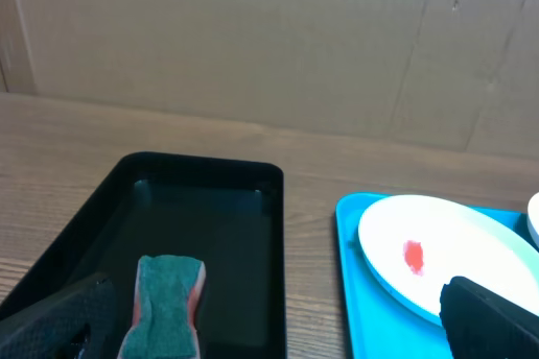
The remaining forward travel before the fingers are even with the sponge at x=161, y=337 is 80 mm.
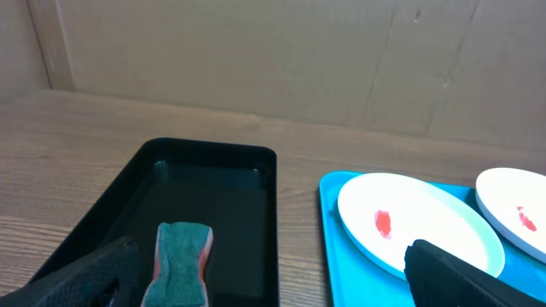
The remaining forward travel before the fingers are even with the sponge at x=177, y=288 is 81 mm.
